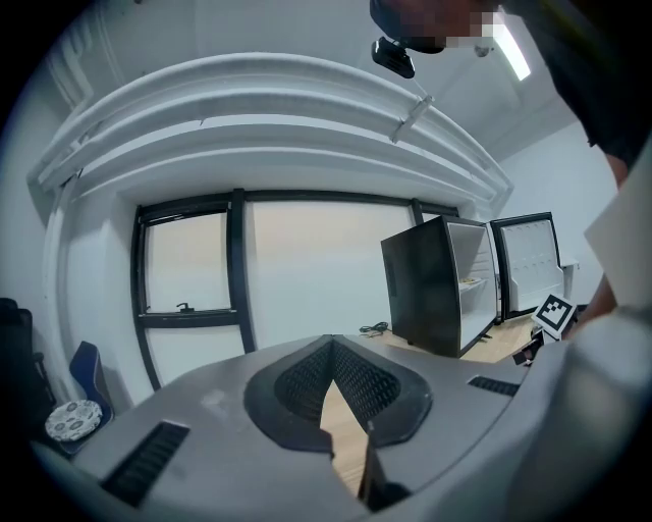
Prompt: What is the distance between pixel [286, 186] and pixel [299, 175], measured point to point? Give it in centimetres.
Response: Roughly 14.0 centimetres in a straight line.

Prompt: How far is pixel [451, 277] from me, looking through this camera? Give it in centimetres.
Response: Estimated at 38.7 centimetres.

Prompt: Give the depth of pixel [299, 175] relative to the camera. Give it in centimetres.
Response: Roughly 96.9 centimetres from the viewpoint.

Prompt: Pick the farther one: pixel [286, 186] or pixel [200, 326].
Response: Pixel [286, 186] sits farther back.

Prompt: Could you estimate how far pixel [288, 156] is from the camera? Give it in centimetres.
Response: Close to 86.2 centimetres.

